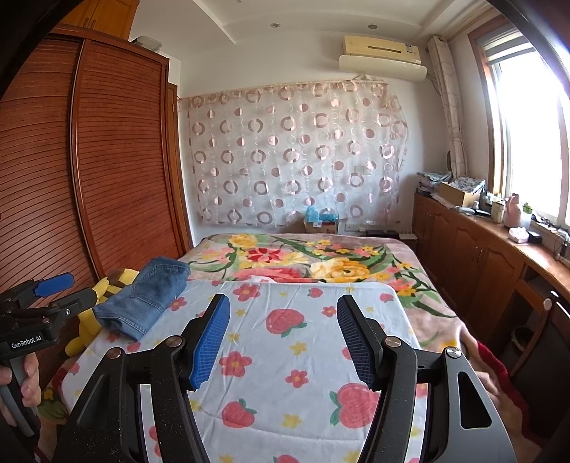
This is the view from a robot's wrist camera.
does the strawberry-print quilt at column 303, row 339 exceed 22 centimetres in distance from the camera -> yep
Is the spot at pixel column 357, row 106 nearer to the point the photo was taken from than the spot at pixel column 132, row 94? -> nope
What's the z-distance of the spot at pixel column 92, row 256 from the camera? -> roughly 66.9 centimetres
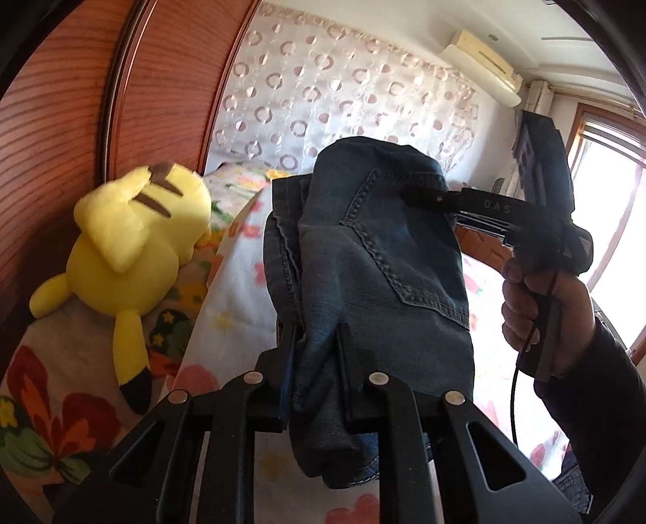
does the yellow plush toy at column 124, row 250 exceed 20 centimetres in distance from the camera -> yep
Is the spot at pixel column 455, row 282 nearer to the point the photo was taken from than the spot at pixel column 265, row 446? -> nope
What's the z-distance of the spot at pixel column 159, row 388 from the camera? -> roughly 30.0 centimetres
